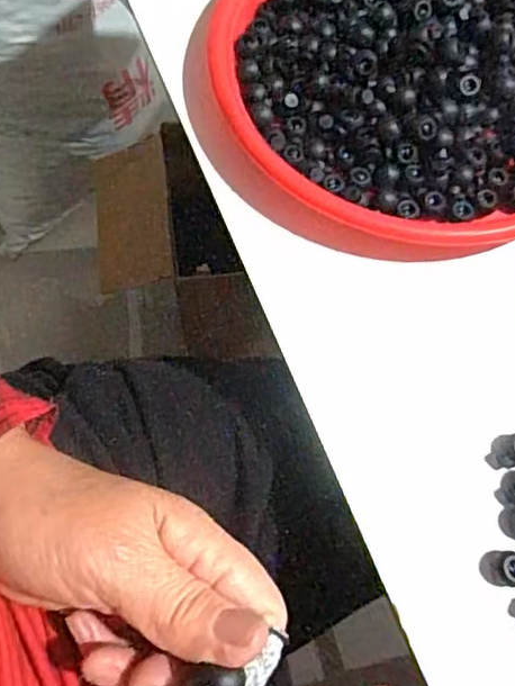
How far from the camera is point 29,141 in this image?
778 mm

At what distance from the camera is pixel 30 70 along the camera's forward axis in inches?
27.19

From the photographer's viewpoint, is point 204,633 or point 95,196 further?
point 95,196

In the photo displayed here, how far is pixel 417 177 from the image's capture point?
0.368 m

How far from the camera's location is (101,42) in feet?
2.263

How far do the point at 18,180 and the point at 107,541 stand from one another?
71.4 cm

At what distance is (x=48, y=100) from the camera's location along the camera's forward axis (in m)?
0.731

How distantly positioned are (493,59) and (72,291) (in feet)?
2.365

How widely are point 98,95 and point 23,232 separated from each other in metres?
0.238

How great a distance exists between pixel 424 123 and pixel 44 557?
0.293 meters

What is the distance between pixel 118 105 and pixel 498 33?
523 millimetres

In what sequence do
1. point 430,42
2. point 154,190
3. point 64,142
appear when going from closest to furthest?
point 430,42 → point 64,142 → point 154,190

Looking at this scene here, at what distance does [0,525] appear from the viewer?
0.230m

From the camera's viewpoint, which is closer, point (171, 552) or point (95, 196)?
point (171, 552)

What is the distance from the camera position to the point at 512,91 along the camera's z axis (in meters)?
0.380

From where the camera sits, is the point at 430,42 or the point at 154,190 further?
the point at 154,190

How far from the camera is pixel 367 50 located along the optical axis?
369 millimetres

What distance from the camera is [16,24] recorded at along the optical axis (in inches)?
25.32

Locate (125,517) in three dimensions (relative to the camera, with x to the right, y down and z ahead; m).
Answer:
(-0.047, 0.060, 0.230)

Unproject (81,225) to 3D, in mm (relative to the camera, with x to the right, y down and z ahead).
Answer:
(-250, -168, 889)

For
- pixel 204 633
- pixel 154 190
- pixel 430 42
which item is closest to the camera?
pixel 204 633

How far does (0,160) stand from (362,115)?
1.980 feet

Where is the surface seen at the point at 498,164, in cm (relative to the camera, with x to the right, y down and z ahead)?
(13.8, -10.4, 37.4)
